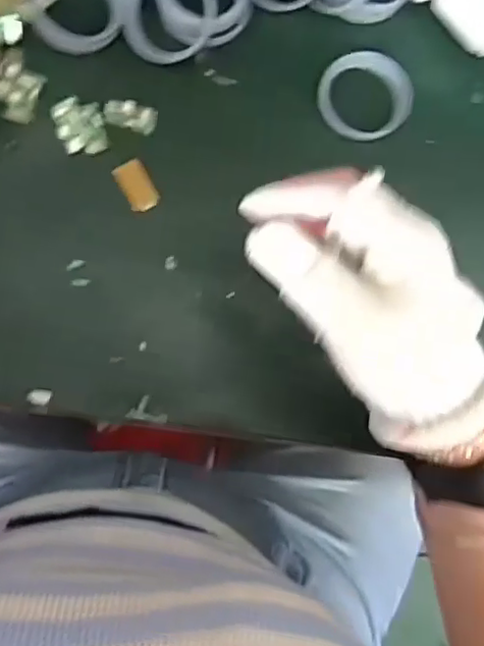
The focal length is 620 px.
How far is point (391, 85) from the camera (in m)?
0.405
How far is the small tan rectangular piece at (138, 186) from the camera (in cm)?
39.1
